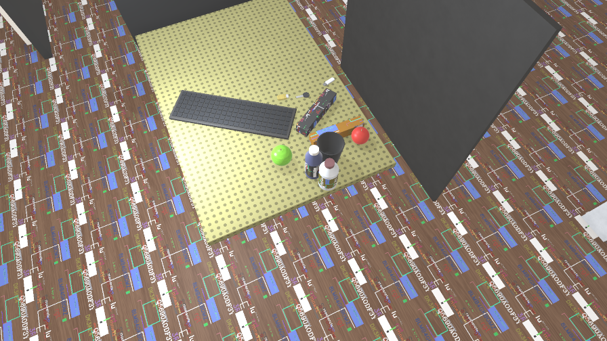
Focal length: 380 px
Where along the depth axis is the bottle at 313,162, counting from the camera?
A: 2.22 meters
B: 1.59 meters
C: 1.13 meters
C
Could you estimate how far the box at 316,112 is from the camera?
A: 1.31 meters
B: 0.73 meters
A
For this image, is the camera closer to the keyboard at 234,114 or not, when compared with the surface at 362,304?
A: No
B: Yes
B
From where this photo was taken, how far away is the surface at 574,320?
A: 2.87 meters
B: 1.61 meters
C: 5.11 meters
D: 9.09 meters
B
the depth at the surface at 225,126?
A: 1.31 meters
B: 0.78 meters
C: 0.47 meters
A
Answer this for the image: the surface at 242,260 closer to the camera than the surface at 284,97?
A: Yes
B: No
B
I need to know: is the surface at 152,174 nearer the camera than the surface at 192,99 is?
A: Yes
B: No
B
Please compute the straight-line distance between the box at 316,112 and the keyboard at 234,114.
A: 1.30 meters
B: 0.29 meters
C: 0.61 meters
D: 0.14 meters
B
